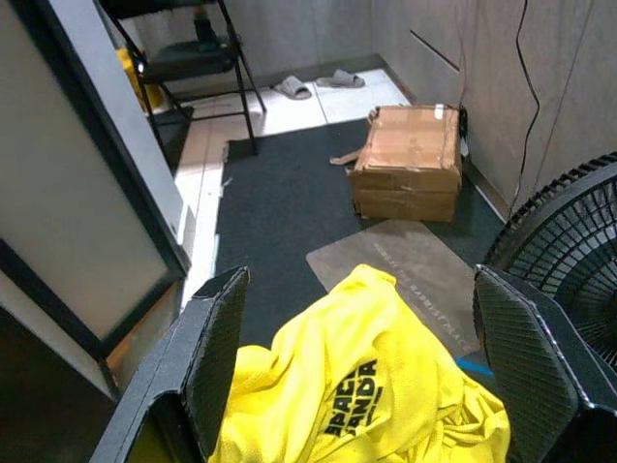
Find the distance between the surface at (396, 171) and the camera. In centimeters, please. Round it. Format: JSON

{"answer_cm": 112}

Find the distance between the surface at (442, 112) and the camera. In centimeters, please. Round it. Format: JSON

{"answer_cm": 126}

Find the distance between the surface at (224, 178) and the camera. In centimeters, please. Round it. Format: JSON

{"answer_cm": 159}

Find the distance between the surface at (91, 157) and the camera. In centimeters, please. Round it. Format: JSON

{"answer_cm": 89}

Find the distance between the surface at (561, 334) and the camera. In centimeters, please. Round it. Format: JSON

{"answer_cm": 8}

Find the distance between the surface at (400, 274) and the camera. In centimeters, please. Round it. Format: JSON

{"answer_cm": 109}

